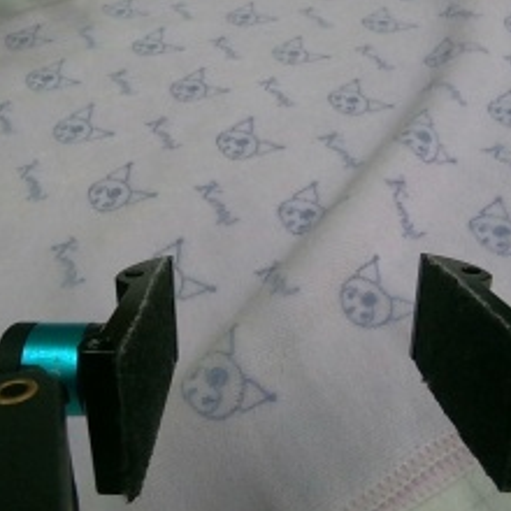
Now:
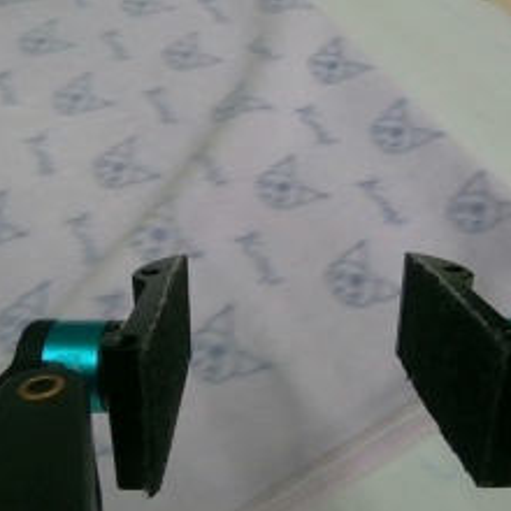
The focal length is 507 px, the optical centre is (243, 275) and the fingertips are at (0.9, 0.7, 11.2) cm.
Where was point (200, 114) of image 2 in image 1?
[414, 63]
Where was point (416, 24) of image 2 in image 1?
out of view
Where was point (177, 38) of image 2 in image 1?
[371, 11]
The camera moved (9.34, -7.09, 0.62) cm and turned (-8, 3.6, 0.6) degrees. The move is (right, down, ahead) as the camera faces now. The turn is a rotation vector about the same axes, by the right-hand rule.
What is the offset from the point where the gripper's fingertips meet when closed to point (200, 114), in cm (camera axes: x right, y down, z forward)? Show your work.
In image 1: (414, 63)
Lens distortion: small
With the camera's turn undone = (414, 63) rotated by (8, -3.6, -0.6) degrees = (387, -22)
Shift in x = 387 − 200 = 187 px
Pixels from centre = 387 − 243 = 144 px
Depth = (focal length × move right − pixels from centre × move ahead) / shift = (507 × 9.34 − 144 × 0.62) / 187 = (4735.38 − 89.28) / 187 = 4646.1 / 187 = 24.8 cm
Right of the camera = (x − centre x) × depth / focal length = (200 − 243) × 24.8 / 507 = -2.1 cm
Down from the camera = (y − centre y) × depth / focal length = (114 − 275) × 24.8 / 507 = -7.9 cm
Offset = (right, down, depth) − fingertips = (-2.1, -7.9, 24.8) − (0.9, 0.7, 11.2) = (-3.0, -8.6, 13.6) cm
Would closing now pinch that exact spot? no
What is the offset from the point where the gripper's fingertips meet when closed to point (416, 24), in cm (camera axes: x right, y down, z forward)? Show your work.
In image 1: out of view, so can't triangulate
Depth by eye ≈ 28.1 cm
Right of the camera ≈ 9.7 cm
Down from the camera ≈ -14.1 cm
Offset = (right, down, depth) − fingertips = (9.7, -14.1, 28.1) − (0.9, 0.7, 11.2) = (8.8, -14.8, 16.9) cm
Would closing now pinch that exact spot? no
